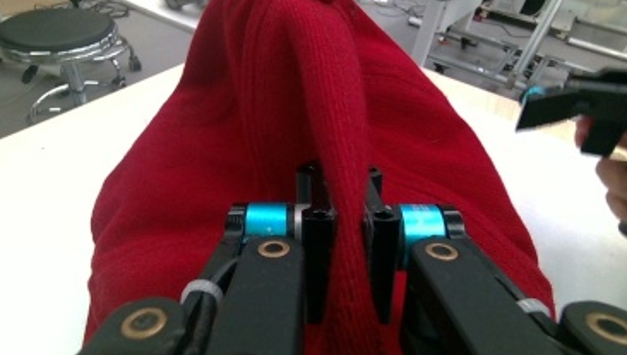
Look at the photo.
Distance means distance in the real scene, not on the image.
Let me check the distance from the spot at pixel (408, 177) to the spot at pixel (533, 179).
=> approx. 33.5 centimetres
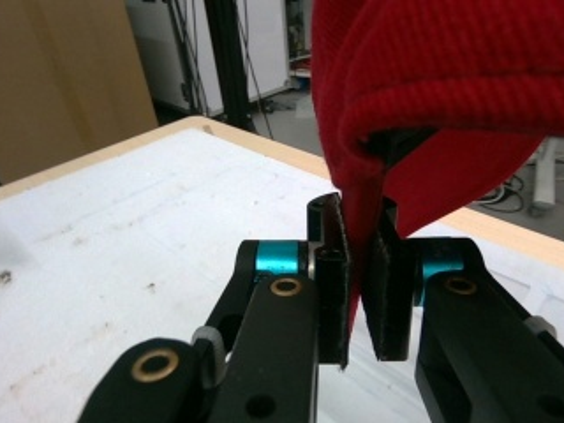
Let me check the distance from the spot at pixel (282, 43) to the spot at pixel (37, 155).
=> approx. 158.4 centimetres
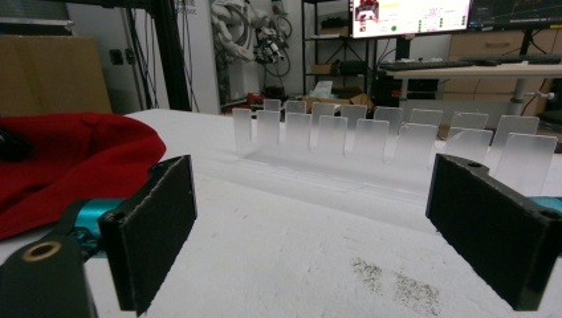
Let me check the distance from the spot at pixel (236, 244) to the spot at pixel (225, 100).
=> approx. 307.0 centimetres
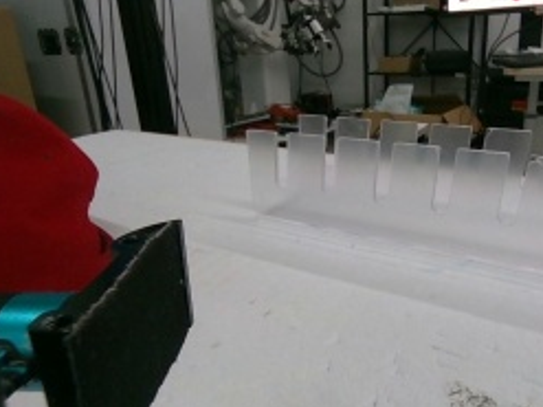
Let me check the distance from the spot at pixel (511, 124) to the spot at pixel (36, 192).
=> approx. 269.4 centimetres
